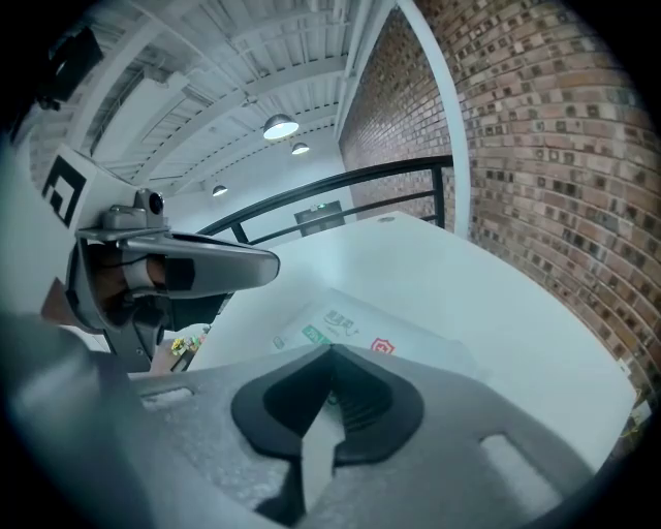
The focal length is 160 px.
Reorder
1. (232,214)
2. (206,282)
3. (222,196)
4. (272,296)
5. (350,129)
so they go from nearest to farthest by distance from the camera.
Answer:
(206,282)
(272,296)
(232,214)
(350,129)
(222,196)

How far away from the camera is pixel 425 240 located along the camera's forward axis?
1.160ft

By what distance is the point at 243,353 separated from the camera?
0.712 ft

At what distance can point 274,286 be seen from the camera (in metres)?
0.38

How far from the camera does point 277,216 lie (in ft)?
18.52

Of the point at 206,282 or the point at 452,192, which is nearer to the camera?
the point at 206,282

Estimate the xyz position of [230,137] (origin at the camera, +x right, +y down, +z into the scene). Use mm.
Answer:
(-2500, -3171, 2796)

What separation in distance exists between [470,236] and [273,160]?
596.2 cm

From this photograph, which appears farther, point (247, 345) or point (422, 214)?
point (422, 214)

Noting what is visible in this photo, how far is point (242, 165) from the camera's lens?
4565mm

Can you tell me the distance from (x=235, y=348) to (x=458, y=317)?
1.132 feet

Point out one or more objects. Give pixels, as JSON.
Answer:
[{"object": "pack", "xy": [355, 329]}]

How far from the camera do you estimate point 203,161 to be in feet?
10.40

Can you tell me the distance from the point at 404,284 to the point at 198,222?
22.716 feet

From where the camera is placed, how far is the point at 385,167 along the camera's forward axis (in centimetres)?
80.4

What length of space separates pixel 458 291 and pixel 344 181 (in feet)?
2.78

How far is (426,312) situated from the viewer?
0.623 feet

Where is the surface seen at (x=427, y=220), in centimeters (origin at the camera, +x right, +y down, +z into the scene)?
(66.5, -32.4, 98.0)
